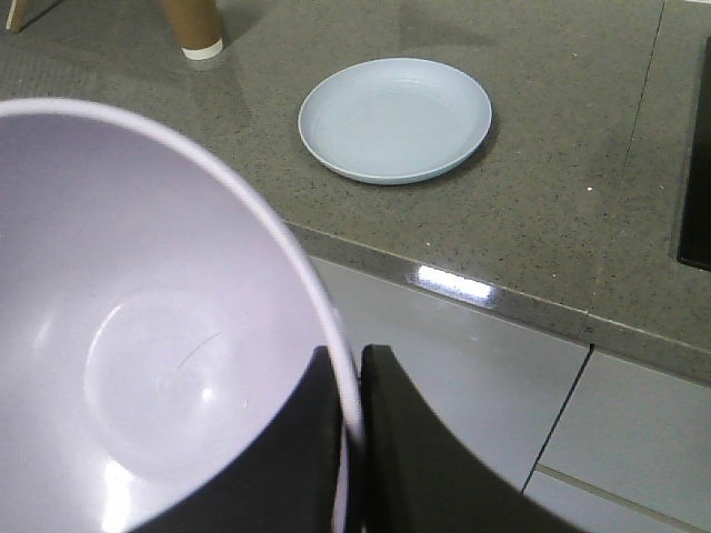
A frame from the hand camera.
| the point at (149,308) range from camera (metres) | 0.16 |
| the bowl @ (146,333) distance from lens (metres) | 0.16 |
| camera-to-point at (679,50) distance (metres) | 0.71 |
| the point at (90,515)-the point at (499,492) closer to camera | point at (499,492) |
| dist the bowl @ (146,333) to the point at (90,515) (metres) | 0.05 |
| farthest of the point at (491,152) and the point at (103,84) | point at (103,84) |
